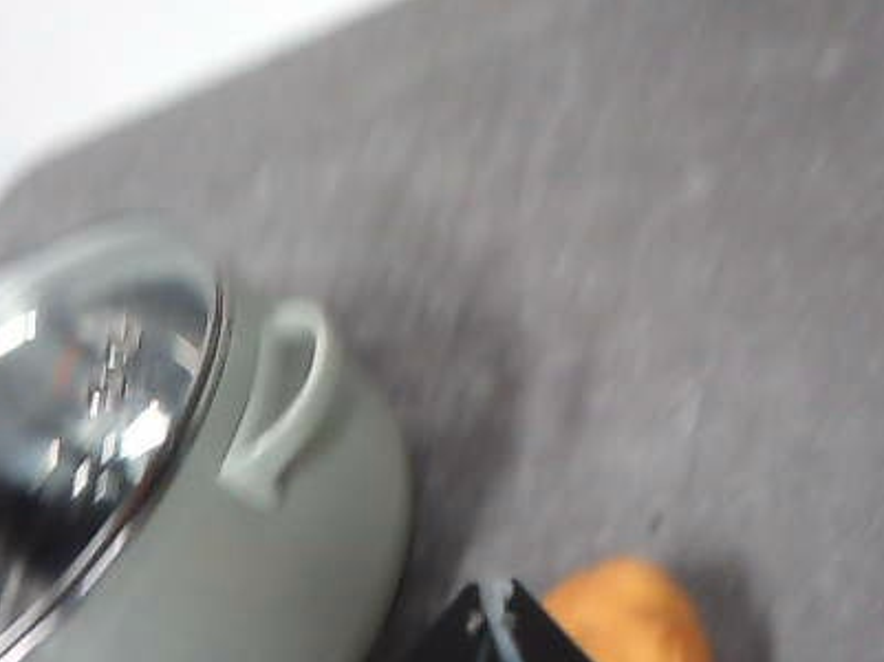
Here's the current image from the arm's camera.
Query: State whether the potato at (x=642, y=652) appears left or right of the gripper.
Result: Easy: right.
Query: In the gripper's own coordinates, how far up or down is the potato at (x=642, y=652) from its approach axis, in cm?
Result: Shift 9.7 centimetres down.
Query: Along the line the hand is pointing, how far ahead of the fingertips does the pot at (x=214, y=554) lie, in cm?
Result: 17.2 centimetres from the fingertips.
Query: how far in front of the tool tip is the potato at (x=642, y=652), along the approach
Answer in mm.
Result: Still 131 millimetres.
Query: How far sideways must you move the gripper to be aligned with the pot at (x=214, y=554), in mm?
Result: I'd say 91 millimetres left.
